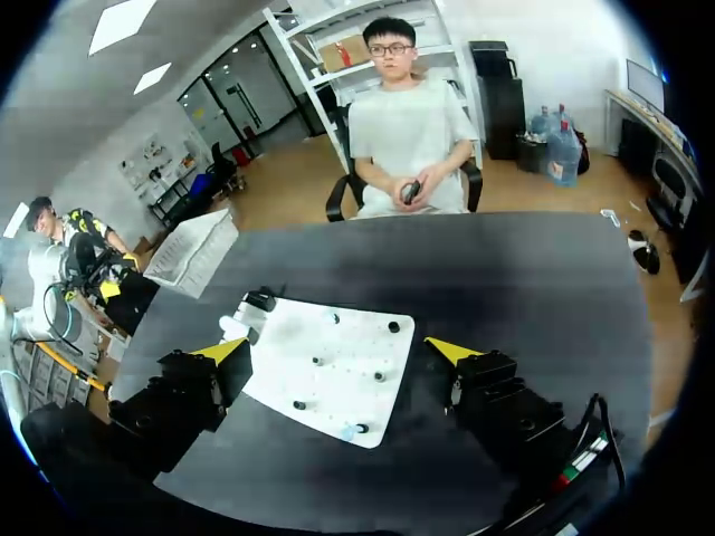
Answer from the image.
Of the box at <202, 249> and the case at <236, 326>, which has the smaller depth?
the case

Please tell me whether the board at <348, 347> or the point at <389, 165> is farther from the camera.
the point at <389, 165>

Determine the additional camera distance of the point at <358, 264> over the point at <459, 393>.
roughly 302 mm

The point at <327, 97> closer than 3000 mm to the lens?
yep

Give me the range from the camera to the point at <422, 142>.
roughly 720 mm

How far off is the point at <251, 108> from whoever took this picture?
roughly 3467 mm

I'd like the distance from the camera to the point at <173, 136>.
roughly 3256 mm

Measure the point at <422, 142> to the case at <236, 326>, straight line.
roughly 783 mm

